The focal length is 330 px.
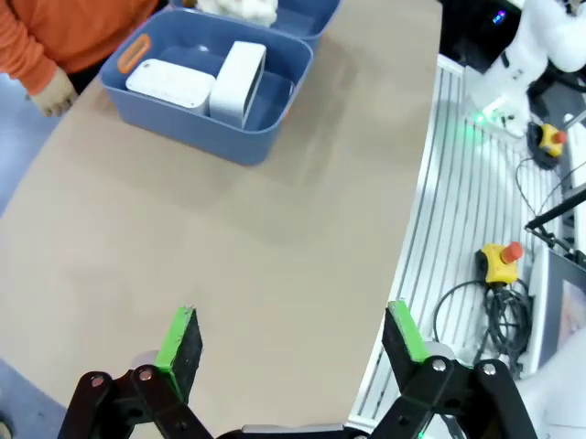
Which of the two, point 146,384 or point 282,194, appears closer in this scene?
point 146,384

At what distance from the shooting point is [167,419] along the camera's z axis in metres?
0.074

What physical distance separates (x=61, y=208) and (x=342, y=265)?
1.378 feet

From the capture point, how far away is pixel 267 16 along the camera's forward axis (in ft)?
1.733

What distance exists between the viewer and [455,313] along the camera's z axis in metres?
0.609

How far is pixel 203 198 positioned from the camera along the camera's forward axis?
1.475 ft

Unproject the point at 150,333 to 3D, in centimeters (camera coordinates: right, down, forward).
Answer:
(-18.1, 13.9, 38.1)

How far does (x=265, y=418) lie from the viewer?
1.215 ft

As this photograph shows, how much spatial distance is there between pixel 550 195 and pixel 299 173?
80.8cm

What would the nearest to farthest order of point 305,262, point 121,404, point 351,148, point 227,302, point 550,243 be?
point 121,404 → point 227,302 → point 305,262 → point 351,148 → point 550,243

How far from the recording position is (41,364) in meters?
0.335

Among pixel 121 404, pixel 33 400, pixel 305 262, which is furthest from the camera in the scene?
pixel 33 400

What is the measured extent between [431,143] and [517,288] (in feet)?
1.343

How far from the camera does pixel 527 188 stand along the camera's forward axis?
75.8cm

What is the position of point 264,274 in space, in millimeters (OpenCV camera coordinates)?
(-37, 66, 430)

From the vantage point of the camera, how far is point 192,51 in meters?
0.523

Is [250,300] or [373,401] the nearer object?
[250,300]

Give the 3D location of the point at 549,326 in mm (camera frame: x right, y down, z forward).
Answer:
(597, 238, 579)

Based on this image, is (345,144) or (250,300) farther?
(345,144)

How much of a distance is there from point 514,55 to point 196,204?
80.3 centimetres

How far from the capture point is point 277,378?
390 millimetres

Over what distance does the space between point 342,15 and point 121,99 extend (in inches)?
20.46

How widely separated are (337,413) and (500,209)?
632mm
